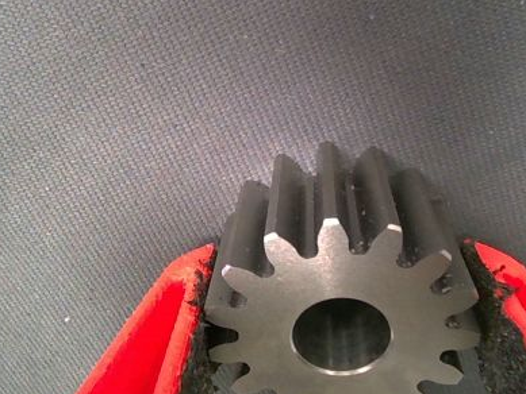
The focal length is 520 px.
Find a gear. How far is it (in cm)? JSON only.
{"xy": [346, 312], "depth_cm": 8.8}
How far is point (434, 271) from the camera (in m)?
0.074
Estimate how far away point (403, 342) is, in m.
0.078
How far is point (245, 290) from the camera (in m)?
0.075
